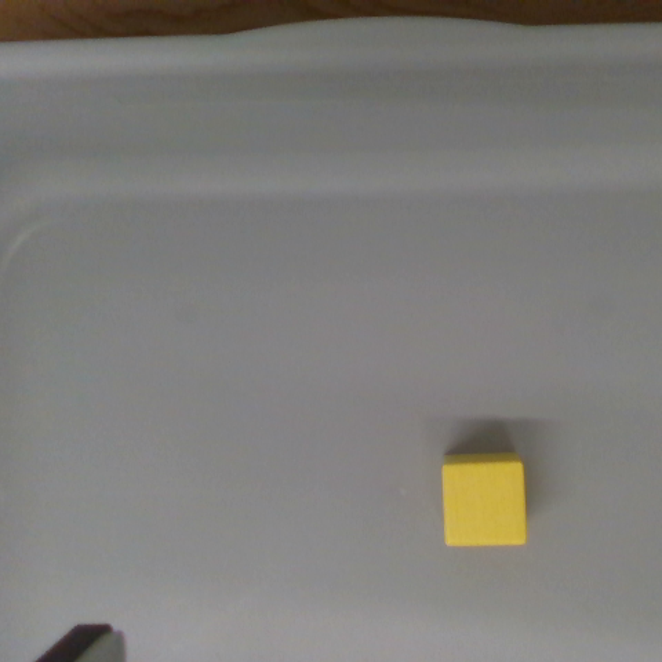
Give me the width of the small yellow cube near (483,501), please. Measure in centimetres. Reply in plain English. The breadth of the small yellow cube near (483,501) is about 4.5 centimetres.
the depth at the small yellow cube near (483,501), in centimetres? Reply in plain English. The small yellow cube near (483,501) is at a depth of 45.4 centimetres.
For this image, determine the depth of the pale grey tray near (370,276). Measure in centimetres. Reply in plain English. The estimated depth of the pale grey tray near (370,276) from the camera is 49.9 centimetres.
